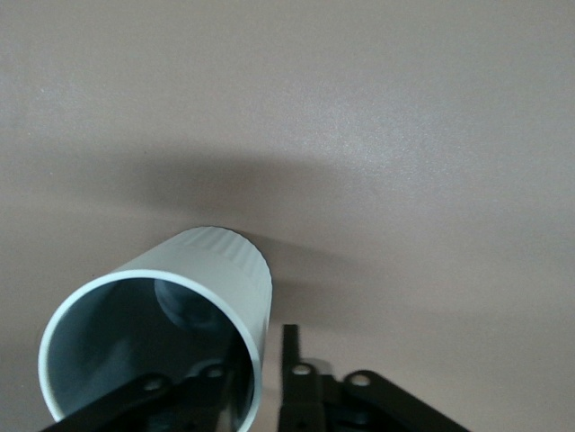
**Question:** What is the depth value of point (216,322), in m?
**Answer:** 0.217 metres

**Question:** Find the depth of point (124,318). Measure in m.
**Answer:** 0.183 metres

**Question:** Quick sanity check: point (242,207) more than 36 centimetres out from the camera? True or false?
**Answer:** false

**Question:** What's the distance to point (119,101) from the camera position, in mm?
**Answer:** 199 millimetres

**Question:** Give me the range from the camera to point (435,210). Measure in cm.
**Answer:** 20.4 centimetres

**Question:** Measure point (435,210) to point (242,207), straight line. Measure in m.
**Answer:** 0.114 metres

